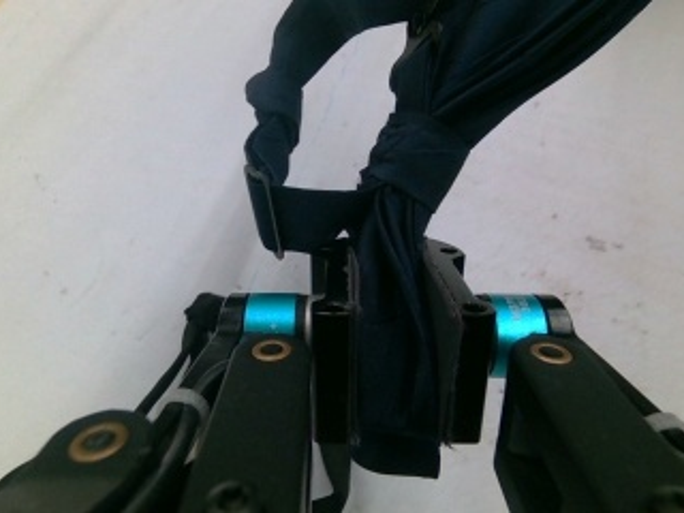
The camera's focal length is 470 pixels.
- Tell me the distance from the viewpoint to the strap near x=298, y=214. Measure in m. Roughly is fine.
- 0.09 metres
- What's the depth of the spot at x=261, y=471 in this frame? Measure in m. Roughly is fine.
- 0.05 metres
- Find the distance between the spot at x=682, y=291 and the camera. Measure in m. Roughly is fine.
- 0.20 metres
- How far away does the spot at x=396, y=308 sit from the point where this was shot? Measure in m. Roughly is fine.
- 0.09 metres
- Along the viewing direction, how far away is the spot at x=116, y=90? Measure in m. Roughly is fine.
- 0.24 metres
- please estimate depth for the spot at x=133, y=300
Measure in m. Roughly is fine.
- 0.19 metres
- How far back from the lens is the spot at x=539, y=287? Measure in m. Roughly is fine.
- 0.20 metres
